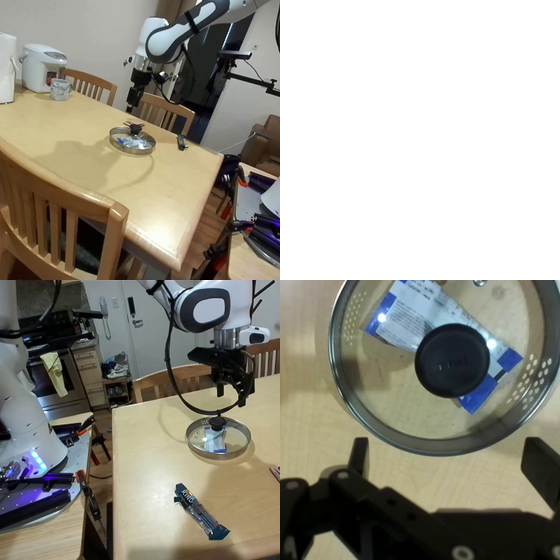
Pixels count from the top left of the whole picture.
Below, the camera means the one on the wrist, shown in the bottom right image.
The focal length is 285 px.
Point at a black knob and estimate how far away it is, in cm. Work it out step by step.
Location: (452, 360)
Opposite edges: (416, 373), (487, 347)
Span in the image = √((487 − 416)² + (373 − 347)²) = 76 px
Real span ≈ 5.3 cm
Distance from the camera = focal length × real span / span in the image = 285 × 5.3 / 76 = 19.9 cm
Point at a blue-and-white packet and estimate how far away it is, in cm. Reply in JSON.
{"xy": [404, 323], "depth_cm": 25.5}
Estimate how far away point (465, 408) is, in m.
0.287
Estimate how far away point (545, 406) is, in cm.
29.5
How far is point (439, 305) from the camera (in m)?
0.250
